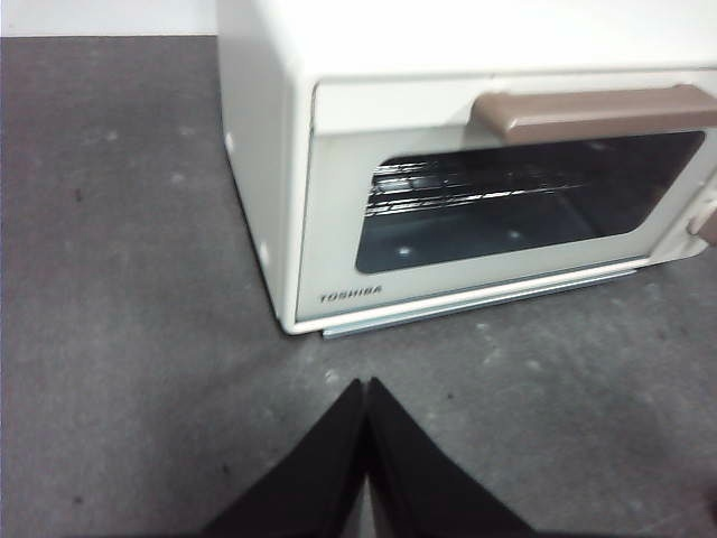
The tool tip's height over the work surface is 185 mm.
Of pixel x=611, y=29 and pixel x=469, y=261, pixel x=611, y=29 is higher.
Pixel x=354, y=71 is 202 mm above the work surface.
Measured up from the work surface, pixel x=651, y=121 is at 188 mm.
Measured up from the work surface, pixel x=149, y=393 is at 0 mm.
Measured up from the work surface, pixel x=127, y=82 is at 0 mm.
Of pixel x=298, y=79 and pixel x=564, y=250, pixel x=564, y=250 is lower.
